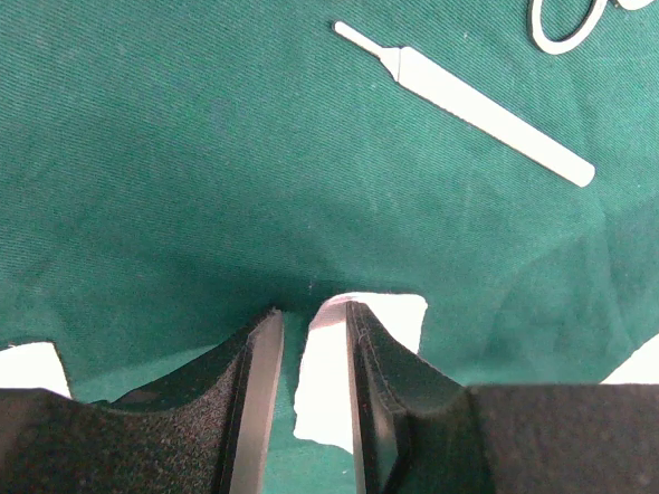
Query: Going by depth from the camera, is point (210, 483) the nearer one relative to point (629, 366)? (yes/no)
Result: yes
Query: What's the camera depth reading for point (57, 317) (centimetres)? No need to be exact.
Result: 11
Query: Distance of point (223, 93) relative to point (388, 180) (centimetres)? No need to be exact.
Result: 6
Query: I wonder if point (209, 461) is further away from the camera than point (223, 93). (yes/no)
Result: no
